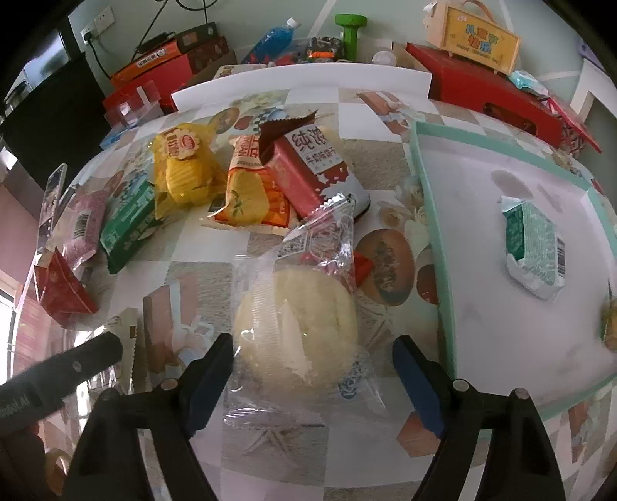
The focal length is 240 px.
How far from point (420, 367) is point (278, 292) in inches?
2.68

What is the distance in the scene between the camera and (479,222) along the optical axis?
0.145 meters

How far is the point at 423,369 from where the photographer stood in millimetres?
78

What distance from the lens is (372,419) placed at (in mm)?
104

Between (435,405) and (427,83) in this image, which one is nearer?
(435,405)

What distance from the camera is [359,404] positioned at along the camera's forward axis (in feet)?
0.356

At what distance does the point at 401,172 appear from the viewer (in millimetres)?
175

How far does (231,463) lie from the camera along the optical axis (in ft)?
0.319

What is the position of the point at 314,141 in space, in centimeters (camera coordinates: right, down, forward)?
(0.1, -7.8, 12.6)

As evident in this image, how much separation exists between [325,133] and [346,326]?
13.3cm

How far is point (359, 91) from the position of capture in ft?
0.747

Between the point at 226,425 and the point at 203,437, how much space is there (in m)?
0.020

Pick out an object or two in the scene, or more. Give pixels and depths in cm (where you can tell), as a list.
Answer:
- pale round bun (297, 328): 9.8 cm
- green-and-white packet (533, 246)

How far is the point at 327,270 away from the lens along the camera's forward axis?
0.357 feet

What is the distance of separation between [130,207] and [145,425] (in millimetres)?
177

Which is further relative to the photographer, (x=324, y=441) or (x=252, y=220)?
(x=252, y=220)

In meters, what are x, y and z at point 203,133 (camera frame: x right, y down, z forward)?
(-0.097, -0.122, 0.168)

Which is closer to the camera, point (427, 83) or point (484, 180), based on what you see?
point (484, 180)
